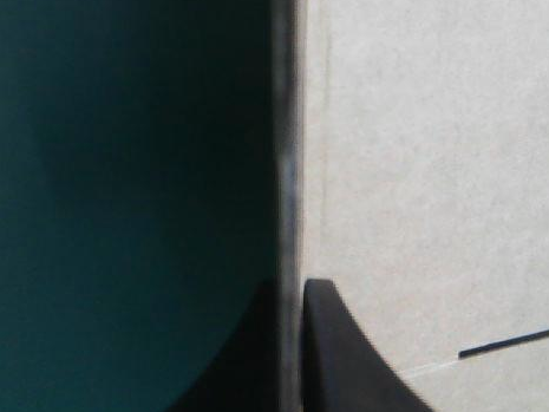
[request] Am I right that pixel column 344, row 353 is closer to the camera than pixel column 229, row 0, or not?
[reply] Yes.
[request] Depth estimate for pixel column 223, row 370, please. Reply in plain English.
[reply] From the viewpoint of this photo, pixel column 223, row 370 is 3.3in away.
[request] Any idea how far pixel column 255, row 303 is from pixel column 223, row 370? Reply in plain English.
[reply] Pixel column 223, row 370 lies at a distance from pixel column 255, row 303 of about 0.8in.
